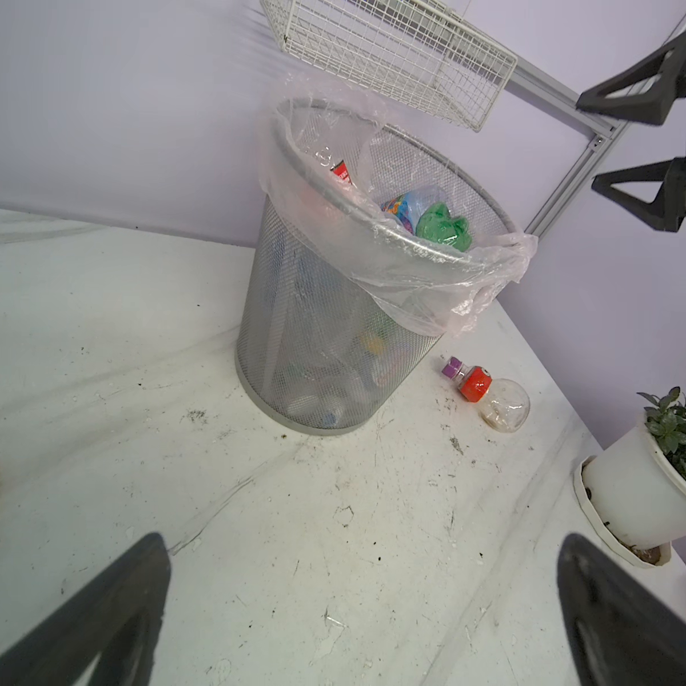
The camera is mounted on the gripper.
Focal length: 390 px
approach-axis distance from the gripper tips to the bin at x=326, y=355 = 273 mm
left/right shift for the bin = 37 mm left
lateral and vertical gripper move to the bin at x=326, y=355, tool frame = 37 mm left, then 100 mm down
